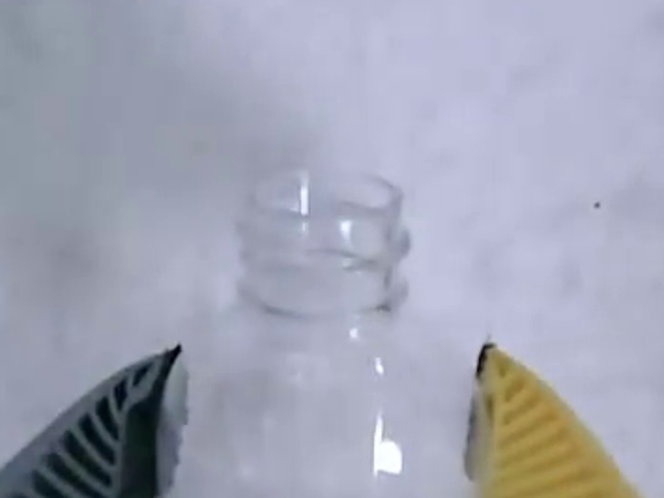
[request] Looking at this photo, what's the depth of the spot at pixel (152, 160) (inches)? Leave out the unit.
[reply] 6.1
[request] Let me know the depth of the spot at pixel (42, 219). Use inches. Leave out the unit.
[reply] 6.0
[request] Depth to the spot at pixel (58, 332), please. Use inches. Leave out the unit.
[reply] 6.1
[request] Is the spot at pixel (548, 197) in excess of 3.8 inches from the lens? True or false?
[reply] True.
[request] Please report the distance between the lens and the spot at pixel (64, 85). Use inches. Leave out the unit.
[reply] 6.0
